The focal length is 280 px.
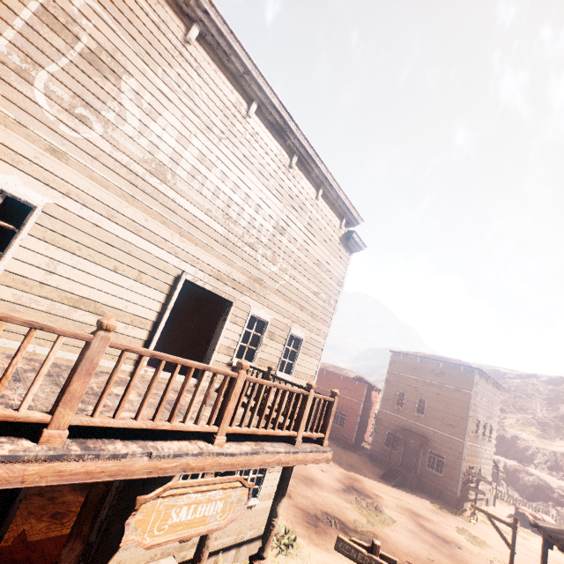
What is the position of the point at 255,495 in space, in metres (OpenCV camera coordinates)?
(-0.86, 6.84, 9.02)

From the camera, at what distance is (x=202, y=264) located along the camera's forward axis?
272 inches

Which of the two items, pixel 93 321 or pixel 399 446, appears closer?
pixel 93 321

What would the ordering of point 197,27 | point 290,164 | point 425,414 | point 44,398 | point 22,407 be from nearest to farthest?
point 22,407 → point 44,398 → point 197,27 → point 290,164 → point 425,414

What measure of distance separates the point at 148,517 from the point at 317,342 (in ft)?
27.7

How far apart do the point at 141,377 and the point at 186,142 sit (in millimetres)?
5289

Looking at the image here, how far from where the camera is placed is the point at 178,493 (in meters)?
3.19

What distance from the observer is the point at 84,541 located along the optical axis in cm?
300

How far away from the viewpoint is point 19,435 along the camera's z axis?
235cm

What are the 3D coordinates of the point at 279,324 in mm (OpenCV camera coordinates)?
(-72, 1394, 9195)

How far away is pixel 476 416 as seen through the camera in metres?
24.5

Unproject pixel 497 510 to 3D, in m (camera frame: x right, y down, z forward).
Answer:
(19.94, 21.16, 26.09)

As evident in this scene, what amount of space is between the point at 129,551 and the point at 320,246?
9690 millimetres

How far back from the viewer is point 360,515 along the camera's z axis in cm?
1528

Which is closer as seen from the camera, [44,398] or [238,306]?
[44,398]

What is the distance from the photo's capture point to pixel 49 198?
15.4 ft

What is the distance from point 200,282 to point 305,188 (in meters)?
5.13

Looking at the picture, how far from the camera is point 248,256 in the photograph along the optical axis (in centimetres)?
802

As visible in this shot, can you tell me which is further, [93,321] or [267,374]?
[267,374]

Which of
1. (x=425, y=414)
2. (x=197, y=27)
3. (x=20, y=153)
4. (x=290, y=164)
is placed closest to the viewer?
(x=20, y=153)

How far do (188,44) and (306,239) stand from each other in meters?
6.01

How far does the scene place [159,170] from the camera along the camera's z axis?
236 inches

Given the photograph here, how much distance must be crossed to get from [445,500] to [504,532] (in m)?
3.75
